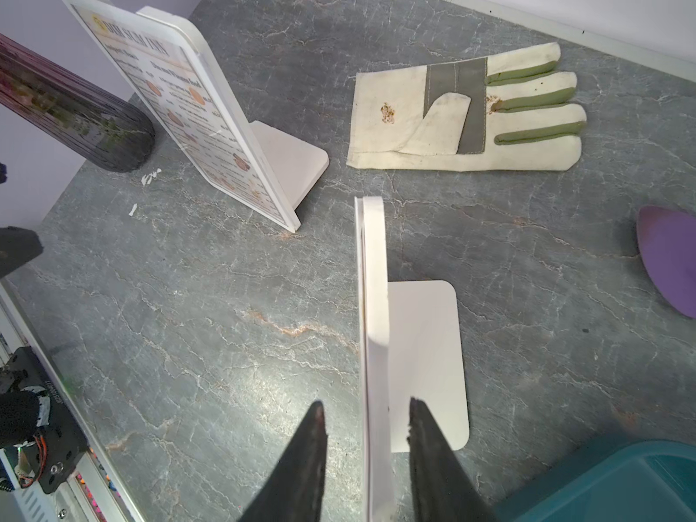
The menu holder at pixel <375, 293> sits 11.5 cm from the camera.
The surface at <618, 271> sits 25.8 cm from the camera.
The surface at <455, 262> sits 30.4 cm from the camera.
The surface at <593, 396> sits 24.7 cm from the camera.
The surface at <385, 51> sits 38.3 cm from the camera.
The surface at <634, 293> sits 25.1 cm from the camera.
